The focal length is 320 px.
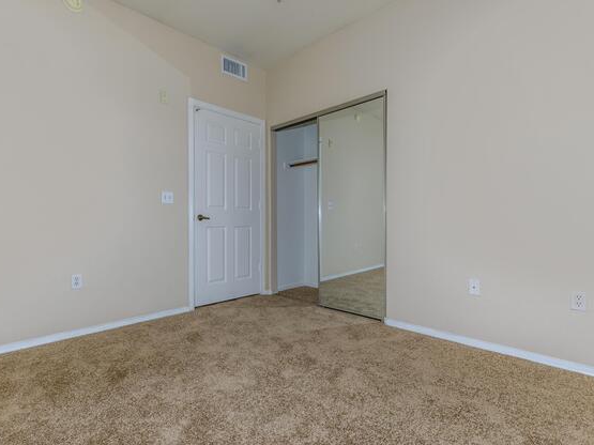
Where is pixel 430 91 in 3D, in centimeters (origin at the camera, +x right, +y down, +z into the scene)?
(105, -103, 261)

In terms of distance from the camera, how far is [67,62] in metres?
2.46

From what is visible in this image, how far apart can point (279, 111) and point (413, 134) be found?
1.77m

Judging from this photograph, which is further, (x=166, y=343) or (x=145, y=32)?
(x=145, y=32)

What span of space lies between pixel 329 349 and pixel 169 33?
3182mm

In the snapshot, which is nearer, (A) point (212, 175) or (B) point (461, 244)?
(B) point (461, 244)

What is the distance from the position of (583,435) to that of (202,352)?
2.01m

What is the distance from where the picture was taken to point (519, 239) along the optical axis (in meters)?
2.20

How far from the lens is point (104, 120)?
267cm

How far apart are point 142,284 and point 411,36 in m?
3.16

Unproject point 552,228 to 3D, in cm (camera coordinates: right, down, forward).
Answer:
(159, 4, 209)

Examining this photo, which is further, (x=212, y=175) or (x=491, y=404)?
(x=212, y=175)

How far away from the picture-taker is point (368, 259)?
10.2ft

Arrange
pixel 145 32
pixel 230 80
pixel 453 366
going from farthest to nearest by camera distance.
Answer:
pixel 230 80 > pixel 145 32 > pixel 453 366

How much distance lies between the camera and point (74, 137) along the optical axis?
250cm

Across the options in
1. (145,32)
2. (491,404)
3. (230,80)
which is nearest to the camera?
(491,404)

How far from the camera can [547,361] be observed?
6.89 ft

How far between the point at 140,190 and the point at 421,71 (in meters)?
2.61

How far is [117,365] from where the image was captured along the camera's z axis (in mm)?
1996

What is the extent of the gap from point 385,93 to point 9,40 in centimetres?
288

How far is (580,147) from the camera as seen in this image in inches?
78.7

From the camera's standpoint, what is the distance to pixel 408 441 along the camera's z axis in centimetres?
133

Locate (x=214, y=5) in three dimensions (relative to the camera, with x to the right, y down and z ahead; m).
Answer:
(-0.72, -1.88, 2.79)
